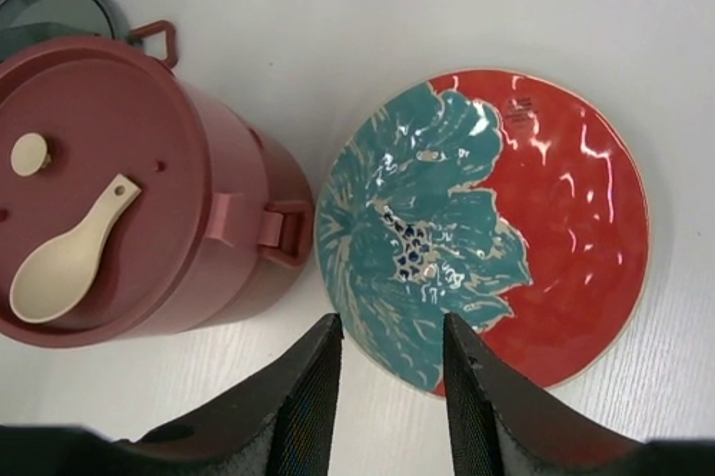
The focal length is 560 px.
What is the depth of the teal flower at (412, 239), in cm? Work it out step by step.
True span ~ 12.6 cm
Edges: (319, 259), (505, 220)
Apparent span = sqrt((505 - 319)**2 + (259 - 220)**2) = 190 px
Distance = focal length * true span / apparent span = 560 * 12.6 / 190 = 37.1 cm
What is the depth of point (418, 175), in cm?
38.2
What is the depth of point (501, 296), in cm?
36.7
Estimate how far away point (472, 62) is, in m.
0.393
